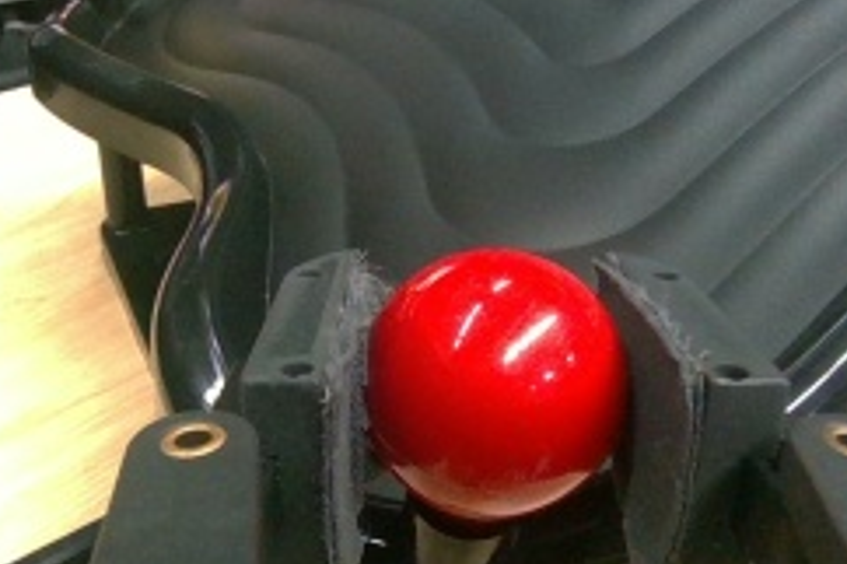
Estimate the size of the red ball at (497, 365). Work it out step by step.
Real size ~ 3.2 cm
Opposite edges: (497, 250), (497, 523)
Size in the image = 523 - 250 = 273 px
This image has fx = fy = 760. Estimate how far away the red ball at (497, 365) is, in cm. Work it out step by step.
Depth = focal length * real size / size in the image = 760 * 3.2 / 273 = 8.9 cm
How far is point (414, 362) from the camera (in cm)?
8.4
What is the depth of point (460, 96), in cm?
20.1
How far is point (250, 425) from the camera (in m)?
0.073
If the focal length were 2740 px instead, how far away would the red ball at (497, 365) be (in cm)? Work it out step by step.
Depth = focal length * real size / size in the image = 2740 * 3.2 / 273 = 32.1 cm
